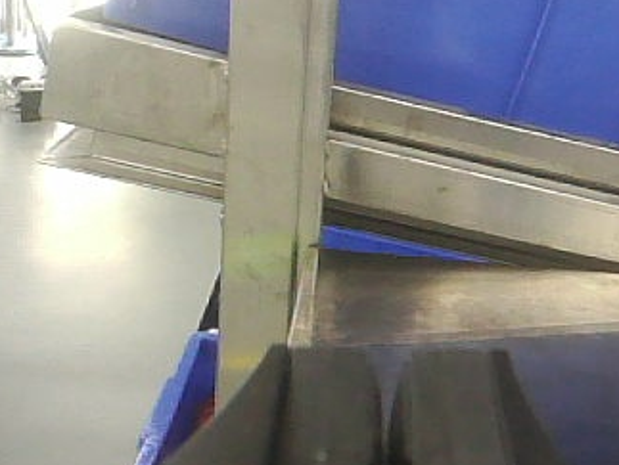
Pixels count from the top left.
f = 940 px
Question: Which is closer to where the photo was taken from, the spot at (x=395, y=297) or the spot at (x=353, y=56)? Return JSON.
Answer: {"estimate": "spot at (x=395, y=297)"}

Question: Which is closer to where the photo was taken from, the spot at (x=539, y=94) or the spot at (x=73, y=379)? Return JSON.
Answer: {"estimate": "spot at (x=539, y=94)"}

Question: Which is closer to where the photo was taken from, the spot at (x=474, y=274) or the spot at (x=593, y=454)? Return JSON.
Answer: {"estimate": "spot at (x=593, y=454)"}

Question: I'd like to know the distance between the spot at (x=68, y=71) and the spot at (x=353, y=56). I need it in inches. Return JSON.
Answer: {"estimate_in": 8.1}

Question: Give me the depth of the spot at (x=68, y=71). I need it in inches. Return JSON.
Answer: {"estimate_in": 24.8}

